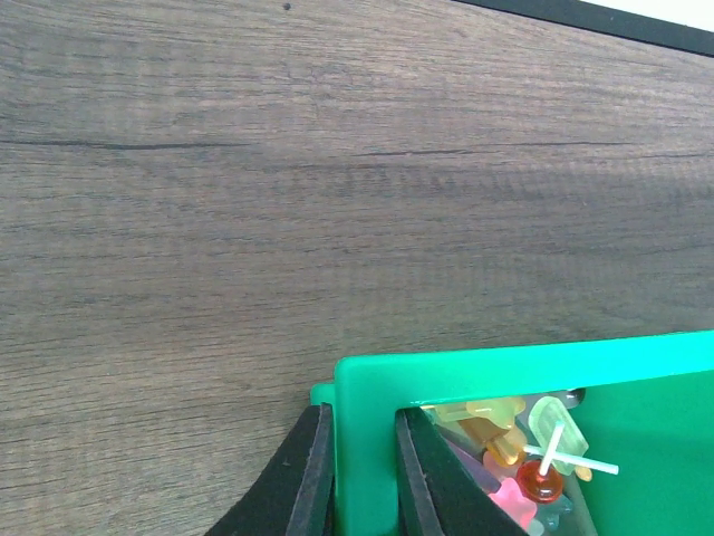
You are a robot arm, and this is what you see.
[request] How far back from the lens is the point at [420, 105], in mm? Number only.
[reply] 192
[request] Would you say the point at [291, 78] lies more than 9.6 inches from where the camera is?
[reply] No
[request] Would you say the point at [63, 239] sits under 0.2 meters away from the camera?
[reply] Yes
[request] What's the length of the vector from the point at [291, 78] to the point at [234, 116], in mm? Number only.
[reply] 29
